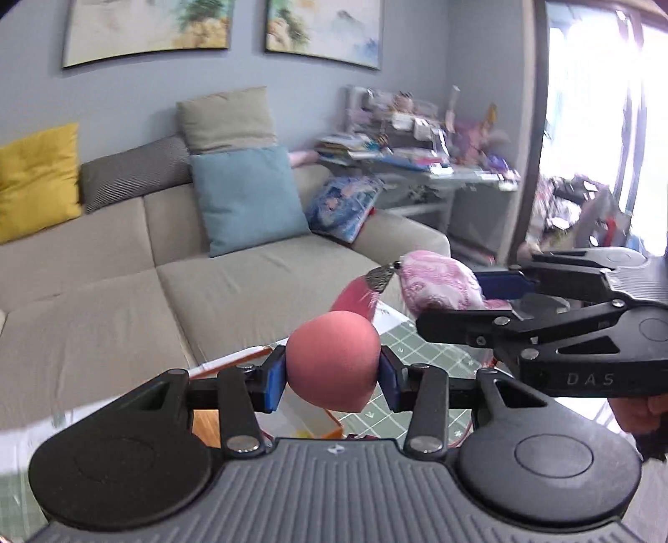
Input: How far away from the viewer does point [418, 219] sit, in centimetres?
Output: 219.5 centimetres from the camera.
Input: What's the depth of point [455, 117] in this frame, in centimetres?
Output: Somewhere near 194.0 centimetres.
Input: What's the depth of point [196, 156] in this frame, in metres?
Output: Point [196, 156] sits about 1.093 metres away.
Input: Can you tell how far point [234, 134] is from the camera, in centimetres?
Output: Somewhere near 120.7 centimetres.
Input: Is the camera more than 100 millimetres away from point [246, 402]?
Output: No.
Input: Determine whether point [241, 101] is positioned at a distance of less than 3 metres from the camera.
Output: Yes.
